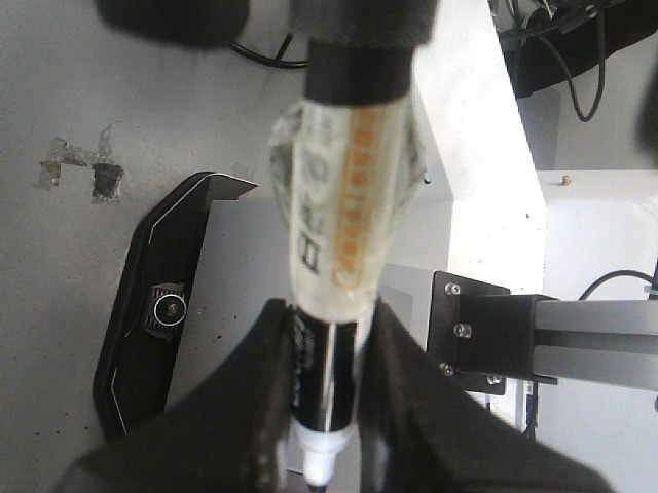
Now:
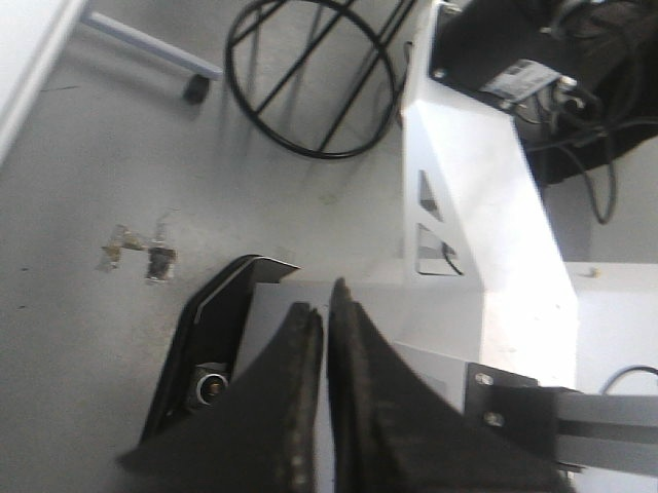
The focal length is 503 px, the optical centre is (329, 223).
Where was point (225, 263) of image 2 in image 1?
[178, 180]
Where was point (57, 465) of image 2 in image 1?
[10, 389]
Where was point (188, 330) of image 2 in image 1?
[141, 250]
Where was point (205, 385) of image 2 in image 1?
[161, 305]
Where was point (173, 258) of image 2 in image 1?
[120, 175]
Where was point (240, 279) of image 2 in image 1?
[194, 197]
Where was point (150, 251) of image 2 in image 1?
[94, 167]
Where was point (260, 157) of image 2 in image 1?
[213, 64]
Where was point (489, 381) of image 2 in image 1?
[457, 290]
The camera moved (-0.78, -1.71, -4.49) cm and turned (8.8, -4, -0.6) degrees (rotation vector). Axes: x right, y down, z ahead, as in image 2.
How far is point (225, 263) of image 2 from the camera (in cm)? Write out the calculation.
In image 1: (178, 180)
Lens distortion: small
Corrected for the turn = (178, 180) rotated by (-8.8, 4, 0.6) degrees = (216, 256)
Disparity in x = 216 - 225 = -9 px, too small to triangulate
Depth ≈ 108.2 cm
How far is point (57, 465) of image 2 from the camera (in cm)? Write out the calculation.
In image 1: (10, 389)
Lens distortion: small
Corrected for the turn = (10, 389) rotated by (-8.8, 4, 0.6) degrees = (37, 467)
Disparity in x = 37 - 57 = -20 px
Pixels from centre = 37 - 329 = -292 px
Depth = (focal length * move right - pixels from centre * move ahead) / disparity = (503 * (-0.78) - (-292) * (-4.49)) / (-20) = (-392.34 - 1311.08) / (-20) = -1703.42 / (-20) = 85.2 cm
